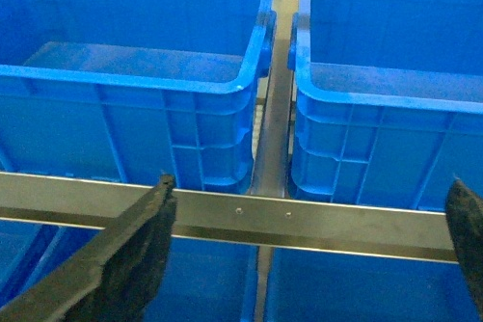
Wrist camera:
**Question:** Is the metal rack at [271, 220] found on the right side of the jaws from the camera's view?
**Answer:** nope

**Question:** What's the approach distance from the fingertips to the metal rack at [271, 220]?
**Answer:** 24.7 cm

